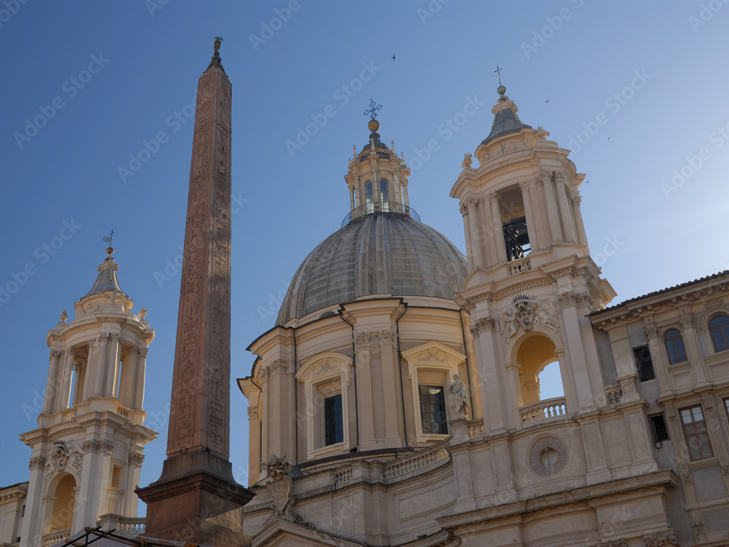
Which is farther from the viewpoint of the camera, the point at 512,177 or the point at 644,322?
the point at 512,177

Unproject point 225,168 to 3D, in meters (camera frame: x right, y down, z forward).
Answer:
(-2.86, -2.18, 17.12)

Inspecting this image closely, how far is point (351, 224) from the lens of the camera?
43.5m

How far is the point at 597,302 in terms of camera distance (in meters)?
28.6

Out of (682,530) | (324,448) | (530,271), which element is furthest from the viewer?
(324,448)

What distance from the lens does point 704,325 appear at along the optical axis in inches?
969

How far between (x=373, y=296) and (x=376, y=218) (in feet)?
23.4

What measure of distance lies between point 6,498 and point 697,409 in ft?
102

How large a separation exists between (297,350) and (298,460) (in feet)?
17.0

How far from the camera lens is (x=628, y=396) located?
24574 millimetres

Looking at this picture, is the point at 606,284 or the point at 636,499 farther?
the point at 606,284

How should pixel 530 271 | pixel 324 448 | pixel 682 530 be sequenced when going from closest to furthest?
pixel 682 530 < pixel 530 271 < pixel 324 448

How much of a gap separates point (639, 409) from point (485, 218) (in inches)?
387

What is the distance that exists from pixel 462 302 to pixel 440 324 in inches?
283

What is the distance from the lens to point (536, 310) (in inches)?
1103

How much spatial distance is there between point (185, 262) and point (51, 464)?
81.3ft

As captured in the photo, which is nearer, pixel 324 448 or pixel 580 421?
pixel 580 421

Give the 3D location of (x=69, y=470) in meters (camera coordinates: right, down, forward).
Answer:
(-12.78, 8.52, 35.97)

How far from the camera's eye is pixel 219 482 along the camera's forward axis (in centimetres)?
1288

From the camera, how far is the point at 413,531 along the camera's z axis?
28.3 metres

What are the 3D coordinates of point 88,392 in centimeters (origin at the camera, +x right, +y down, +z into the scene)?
(-1243, 538, 3746)

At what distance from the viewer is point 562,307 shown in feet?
89.9

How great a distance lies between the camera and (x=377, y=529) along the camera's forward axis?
28700mm
